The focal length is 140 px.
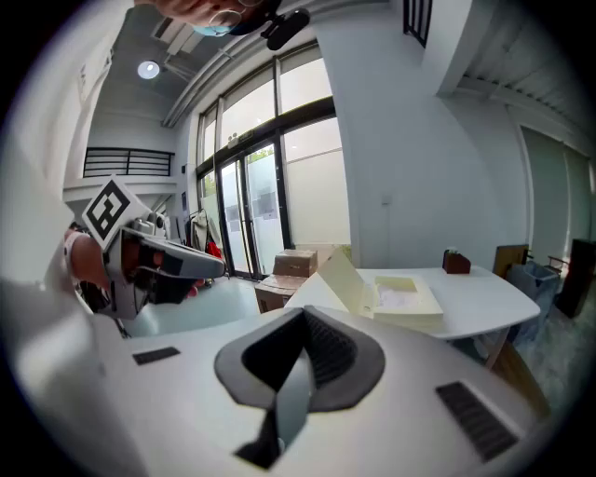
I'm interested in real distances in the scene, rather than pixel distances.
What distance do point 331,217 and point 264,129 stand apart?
173.8cm

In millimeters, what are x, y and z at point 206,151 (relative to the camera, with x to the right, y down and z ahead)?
(-2387, -2122, 2747)

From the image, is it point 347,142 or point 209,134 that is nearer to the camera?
point 347,142

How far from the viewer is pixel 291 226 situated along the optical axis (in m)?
2.082

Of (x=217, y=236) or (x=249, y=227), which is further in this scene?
(x=217, y=236)

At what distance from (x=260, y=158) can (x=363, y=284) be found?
234.4 centimetres

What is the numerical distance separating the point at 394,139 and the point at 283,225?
5.697ft

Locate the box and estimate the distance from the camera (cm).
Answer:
[391, 293], 54.7 cm

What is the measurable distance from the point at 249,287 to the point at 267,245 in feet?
2.813

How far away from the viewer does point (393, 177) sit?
3.766 feet

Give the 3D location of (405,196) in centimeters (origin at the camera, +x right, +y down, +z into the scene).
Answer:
(96.3, -39.1, 113.1)

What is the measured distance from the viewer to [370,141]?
1.167 m

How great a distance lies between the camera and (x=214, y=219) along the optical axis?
290.1 centimetres

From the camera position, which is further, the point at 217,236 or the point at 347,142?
the point at 217,236

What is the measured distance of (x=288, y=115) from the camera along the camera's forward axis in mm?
1669

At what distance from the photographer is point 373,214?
4.240ft

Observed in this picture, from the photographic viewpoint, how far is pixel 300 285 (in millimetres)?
1329

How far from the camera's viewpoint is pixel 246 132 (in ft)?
6.567
